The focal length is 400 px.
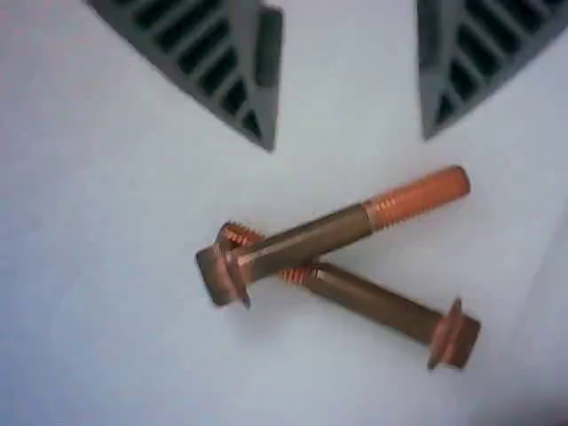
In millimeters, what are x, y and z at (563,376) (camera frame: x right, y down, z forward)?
(181, 106, 258)

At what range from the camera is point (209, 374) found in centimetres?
26.3

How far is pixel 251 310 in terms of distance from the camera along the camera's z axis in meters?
0.26

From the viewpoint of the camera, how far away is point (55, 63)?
0.878 ft

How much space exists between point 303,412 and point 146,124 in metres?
0.21

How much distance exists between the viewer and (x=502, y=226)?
25.9cm

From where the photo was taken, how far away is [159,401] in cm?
26.5

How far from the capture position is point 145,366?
0.868 feet

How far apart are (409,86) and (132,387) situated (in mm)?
267

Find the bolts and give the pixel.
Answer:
(337, 231)

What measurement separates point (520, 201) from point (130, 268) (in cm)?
25.7

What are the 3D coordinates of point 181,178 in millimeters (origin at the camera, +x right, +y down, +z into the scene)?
(-67, -22, 265)

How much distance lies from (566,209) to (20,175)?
356mm

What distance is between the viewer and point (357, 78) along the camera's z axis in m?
0.26

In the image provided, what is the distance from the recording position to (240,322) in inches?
10.33
